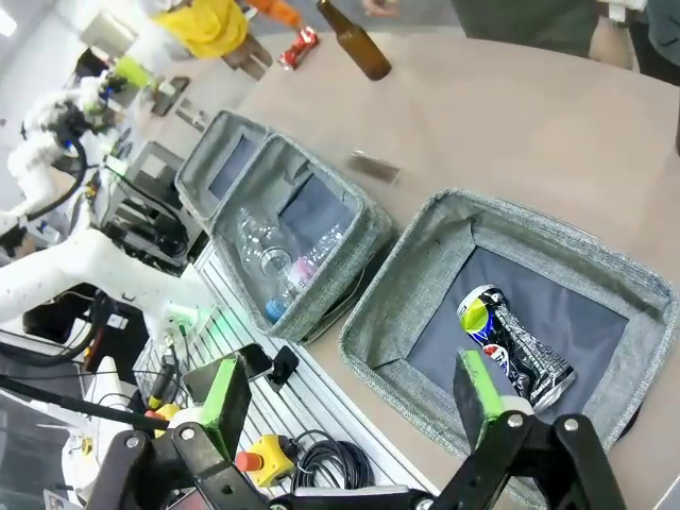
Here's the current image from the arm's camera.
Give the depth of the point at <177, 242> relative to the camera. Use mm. Looks like 2454 mm.
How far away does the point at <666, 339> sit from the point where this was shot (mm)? That's 224 mm.
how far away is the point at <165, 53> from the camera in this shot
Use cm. 429.2 cm from the camera.
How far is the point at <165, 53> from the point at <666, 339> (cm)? Straight line: 562.6 cm.
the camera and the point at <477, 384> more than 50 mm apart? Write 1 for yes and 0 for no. 1
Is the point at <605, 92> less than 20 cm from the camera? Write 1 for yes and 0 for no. 0
